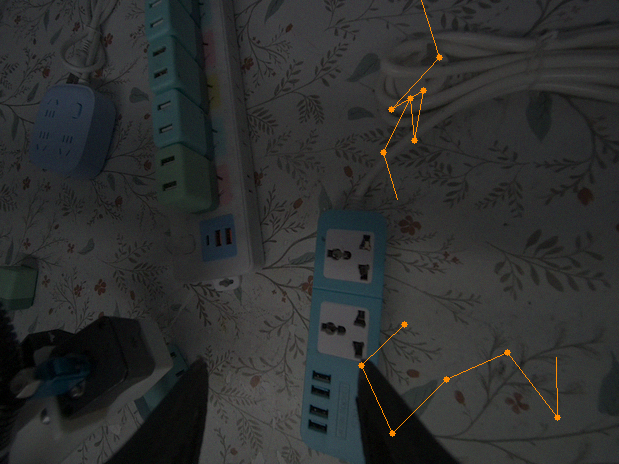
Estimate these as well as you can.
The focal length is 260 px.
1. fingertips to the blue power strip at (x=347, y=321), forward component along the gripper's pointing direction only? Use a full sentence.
Projected onto the approach axis, the distance from the fingertips to the blue power strip at (x=347, y=321) comes to 73 millimeters.
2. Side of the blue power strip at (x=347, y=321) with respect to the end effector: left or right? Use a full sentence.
To bring the tool in line with the blue power strip at (x=347, y=321), nudge it right.
